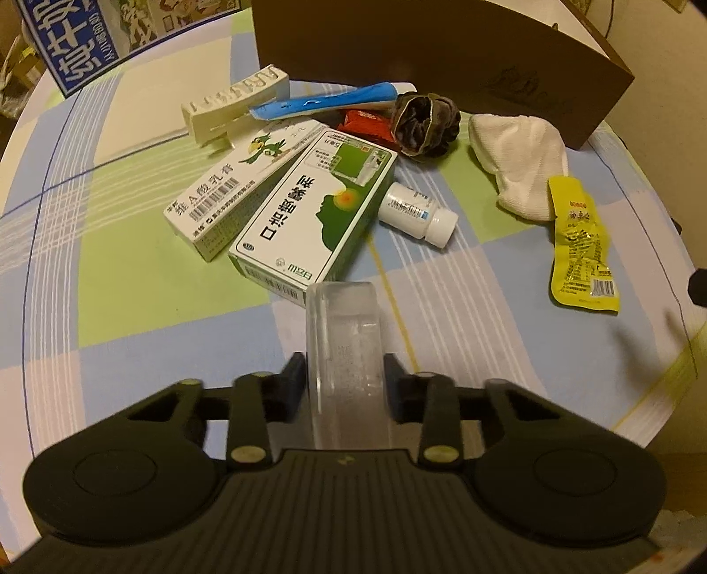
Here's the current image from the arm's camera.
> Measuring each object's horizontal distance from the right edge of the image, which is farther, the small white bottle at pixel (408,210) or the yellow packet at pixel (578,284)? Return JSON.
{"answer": "the small white bottle"}
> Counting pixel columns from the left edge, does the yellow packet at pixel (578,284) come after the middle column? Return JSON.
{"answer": "yes"}
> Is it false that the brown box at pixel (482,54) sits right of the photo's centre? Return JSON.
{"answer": "no"}
